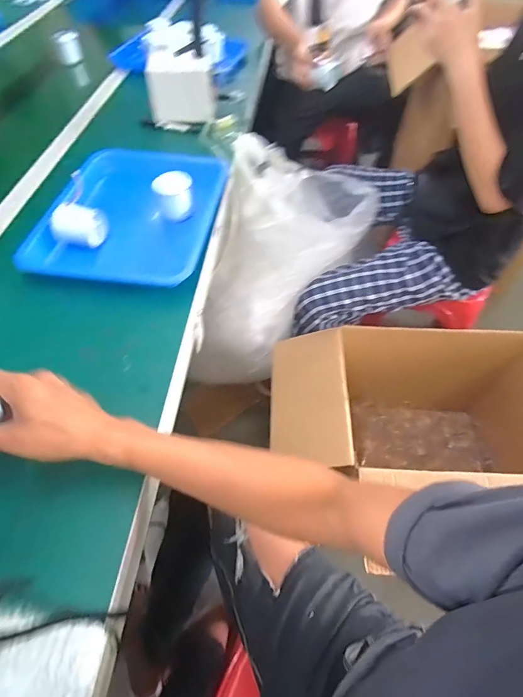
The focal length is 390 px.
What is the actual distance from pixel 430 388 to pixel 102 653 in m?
1.053

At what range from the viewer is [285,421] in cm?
84.9

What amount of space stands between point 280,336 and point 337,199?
41.7 cm

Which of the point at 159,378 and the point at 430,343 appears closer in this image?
the point at 159,378

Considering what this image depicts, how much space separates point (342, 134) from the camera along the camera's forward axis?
5.457 ft

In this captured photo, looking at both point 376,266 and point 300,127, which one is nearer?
point 376,266

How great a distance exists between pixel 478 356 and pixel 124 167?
948 millimetres

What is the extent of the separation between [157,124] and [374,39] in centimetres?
84.7

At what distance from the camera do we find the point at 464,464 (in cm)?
111.4

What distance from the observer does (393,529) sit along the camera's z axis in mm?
281

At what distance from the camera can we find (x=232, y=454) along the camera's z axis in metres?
0.384

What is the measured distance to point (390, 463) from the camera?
44.02 inches

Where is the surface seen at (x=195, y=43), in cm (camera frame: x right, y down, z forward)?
(-13.6, -63.4, 79.9)

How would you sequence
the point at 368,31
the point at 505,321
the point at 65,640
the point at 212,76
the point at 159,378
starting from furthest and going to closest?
the point at 505,321, the point at 368,31, the point at 212,76, the point at 159,378, the point at 65,640

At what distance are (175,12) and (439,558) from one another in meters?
1.454

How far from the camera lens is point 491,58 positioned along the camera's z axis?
815 millimetres

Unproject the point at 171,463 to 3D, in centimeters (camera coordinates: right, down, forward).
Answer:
(-8.5, 11.0, 36.6)

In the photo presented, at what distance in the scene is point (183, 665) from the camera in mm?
740

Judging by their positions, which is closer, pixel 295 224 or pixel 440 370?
pixel 295 224

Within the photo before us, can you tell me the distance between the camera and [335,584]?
0.521 m

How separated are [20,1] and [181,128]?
113.9 cm

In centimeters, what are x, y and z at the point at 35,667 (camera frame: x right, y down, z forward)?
(-18.6, 26.3, 31.8)

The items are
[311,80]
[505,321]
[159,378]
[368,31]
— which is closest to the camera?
[159,378]
